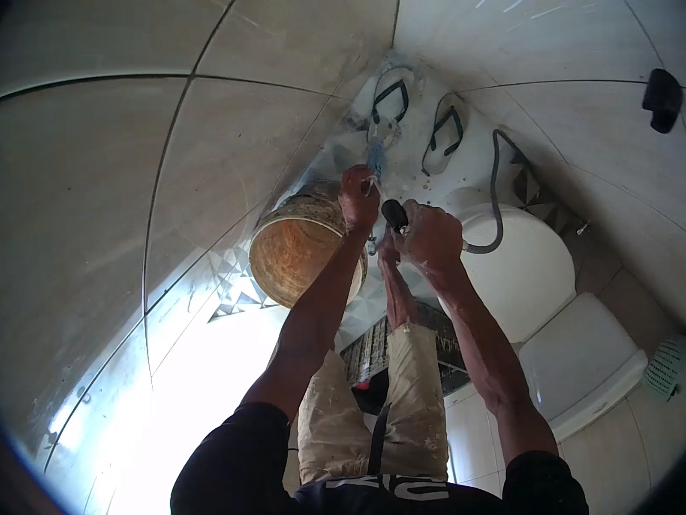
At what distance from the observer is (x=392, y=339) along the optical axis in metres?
0.640

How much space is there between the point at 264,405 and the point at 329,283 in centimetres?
20.6

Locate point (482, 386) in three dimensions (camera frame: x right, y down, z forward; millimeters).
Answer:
(198, 198, 315)

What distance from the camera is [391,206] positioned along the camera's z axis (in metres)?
0.385

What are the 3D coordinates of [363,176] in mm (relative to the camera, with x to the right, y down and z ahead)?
(38, -151, 475)

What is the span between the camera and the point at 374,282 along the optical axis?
112.1cm

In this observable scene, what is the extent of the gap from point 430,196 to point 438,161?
0.423ft

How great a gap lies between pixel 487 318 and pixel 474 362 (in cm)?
6.6

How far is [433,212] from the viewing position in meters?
0.334

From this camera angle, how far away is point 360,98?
715mm

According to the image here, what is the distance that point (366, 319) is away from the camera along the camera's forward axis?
122.6cm

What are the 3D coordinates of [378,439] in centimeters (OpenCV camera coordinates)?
(6.4, 37.0, 43.2)

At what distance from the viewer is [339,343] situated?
1347mm

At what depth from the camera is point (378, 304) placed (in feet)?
3.896

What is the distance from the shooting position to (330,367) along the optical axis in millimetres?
690

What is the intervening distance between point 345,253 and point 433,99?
0.606m

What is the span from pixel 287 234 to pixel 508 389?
2.662ft
